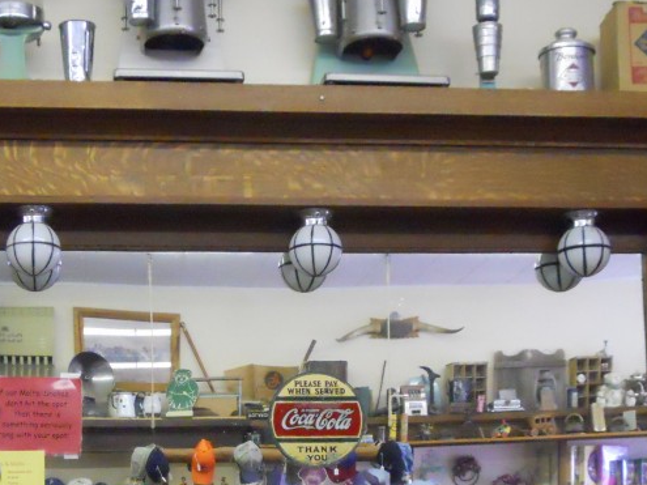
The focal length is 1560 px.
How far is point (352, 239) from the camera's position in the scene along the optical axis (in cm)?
464

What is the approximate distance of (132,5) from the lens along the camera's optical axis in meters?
4.40

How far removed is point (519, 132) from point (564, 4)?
0.68 meters

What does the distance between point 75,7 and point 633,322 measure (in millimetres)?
1933

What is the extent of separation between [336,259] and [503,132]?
60 centimetres

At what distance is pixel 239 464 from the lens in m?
4.43

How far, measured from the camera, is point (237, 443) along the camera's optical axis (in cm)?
445

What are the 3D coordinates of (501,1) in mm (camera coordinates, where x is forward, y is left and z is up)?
(4926, -552, 748)

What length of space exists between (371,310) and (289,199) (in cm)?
45

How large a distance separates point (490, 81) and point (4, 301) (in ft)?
5.13

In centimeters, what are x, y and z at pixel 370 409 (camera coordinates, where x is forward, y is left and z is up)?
(452, -14, -49)

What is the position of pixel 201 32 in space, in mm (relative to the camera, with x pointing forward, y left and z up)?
(4465, 349, 601)

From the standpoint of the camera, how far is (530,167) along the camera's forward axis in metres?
4.54

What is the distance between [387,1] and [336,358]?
3.42ft

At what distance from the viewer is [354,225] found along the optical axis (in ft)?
15.2

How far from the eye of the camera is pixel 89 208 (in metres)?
4.43

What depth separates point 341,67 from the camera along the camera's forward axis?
4.59 m

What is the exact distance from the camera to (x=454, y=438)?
14.9ft
